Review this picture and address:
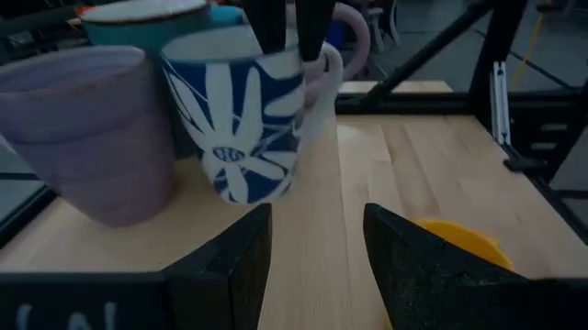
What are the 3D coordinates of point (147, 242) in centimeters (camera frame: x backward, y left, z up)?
(-18.9, 9.5, -4.8)

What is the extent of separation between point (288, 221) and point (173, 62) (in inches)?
4.62

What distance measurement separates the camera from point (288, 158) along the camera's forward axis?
0.647 feet

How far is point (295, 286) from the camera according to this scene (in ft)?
0.53

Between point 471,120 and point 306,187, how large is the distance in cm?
51.8

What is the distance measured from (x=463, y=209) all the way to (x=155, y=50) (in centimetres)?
40.5

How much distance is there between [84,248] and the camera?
0.19 m

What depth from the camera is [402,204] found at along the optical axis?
0.41 metres

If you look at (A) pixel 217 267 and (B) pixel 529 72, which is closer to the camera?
(A) pixel 217 267

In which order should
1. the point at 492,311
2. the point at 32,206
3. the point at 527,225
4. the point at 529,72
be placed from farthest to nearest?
the point at 529,72 > the point at 32,206 > the point at 527,225 > the point at 492,311

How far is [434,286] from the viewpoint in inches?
2.51

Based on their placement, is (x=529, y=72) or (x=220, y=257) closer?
(x=220, y=257)

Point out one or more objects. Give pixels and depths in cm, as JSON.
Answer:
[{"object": "lavender mug", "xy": [92, 133], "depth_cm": 15.1}, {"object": "teal mug", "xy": [138, 18], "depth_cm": 19.1}]

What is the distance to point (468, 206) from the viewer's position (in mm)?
407

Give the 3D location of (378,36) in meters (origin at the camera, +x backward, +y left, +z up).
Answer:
(-2.923, -0.820, 1.303)

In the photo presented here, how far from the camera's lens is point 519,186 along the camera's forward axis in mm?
434

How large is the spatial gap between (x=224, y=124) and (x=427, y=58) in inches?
19.68

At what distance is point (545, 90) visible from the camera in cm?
63.8
